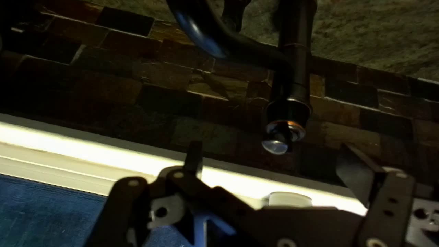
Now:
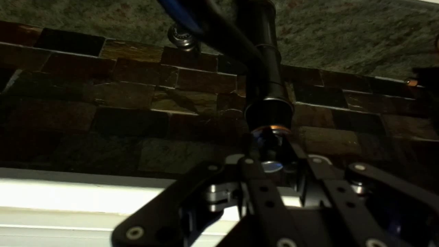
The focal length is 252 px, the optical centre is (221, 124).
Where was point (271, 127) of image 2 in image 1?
[288, 122]
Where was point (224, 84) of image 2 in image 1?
[257, 72]
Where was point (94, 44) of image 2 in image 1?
[145, 25]
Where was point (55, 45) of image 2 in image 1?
[112, 23]
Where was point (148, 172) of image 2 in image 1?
[179, 146]
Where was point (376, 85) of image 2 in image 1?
[416, 87]
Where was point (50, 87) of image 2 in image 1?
[106, 63]
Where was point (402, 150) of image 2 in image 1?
[427, 158]
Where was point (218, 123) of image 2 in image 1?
[245, 110]
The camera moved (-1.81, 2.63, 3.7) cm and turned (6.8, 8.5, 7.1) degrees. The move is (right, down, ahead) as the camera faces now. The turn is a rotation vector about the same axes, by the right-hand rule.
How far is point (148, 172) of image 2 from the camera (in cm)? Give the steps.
In image 1: (179, 146)
Lens distortion: small
Corrected for the turn = (179, 146) rotated by (-6.8, -8.5, -7.1) degrees = (143, 186)
Parallax in y = 186 - 172 = 14 px
Pixels from centre = 186 - 124 = 62 px
Depth = (focal length * move down - pixels from centre * move ahead) / parallax = (252 * 2.63 - 62 * 3.7) / 14 = (662.76 - 229.4) / 14 = 433.36 / 14 = 31.0 cm
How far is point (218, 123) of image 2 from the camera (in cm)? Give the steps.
In image 1: (245, 110)
Lens distortion: small
Corrected for the turn = (245, 110) rotated by (-6.8, -8.5, -7.1) degrees = (208, 139)
Parallax in y = 139 - 123 = 16 px
Pixels from centre = 139 - 124 = 15 px
Depth = (focal length * move down - pixels from centre * move ahead) / parallax = (252 * 2.63 - 15 * 3.7) / 16 = (662.76 - 55.5) / 16 = 607.26 / 16 = 38.0 cm
